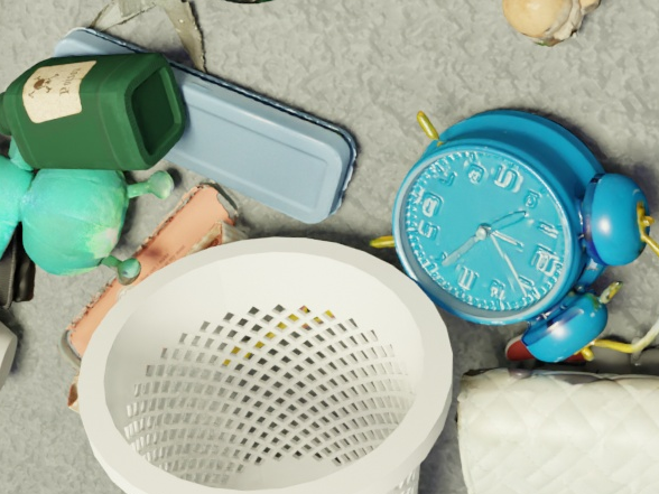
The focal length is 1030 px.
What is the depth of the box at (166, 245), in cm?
69.1
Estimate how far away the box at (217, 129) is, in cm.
65.7
